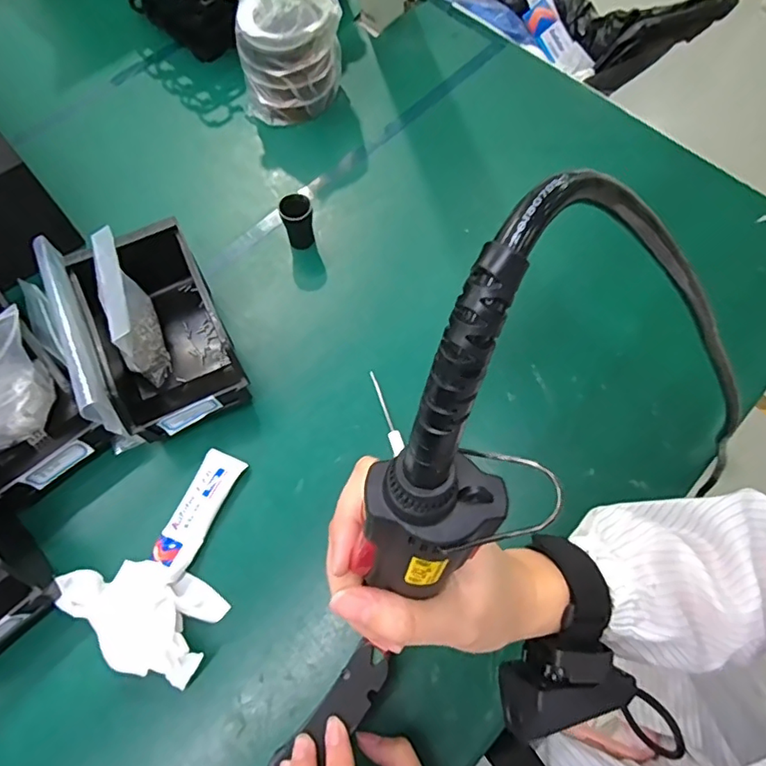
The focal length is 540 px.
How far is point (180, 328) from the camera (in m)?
0.45
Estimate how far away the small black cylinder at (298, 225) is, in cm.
53.7
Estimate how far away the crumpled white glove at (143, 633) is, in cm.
41.6
